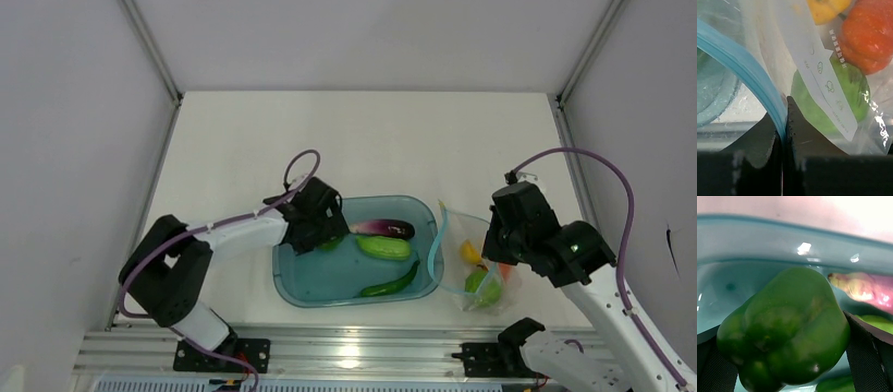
the red tomato at (874,30) z-depth = 0.277 metres
the point at (876,97) z-depth = 0.331 metres
the point at (827,2) z-depth = 0.286 metres
the point at (869,29) z-depth = 0.277 metres
the point at (723,140) z-depth = 0.390 metres
the point at (804,131) z-depth = 0.097 metres
the point at (864,49) depth estimate = 0.281 metres
the point at (853,2) z distance from camera = 0.291 metres
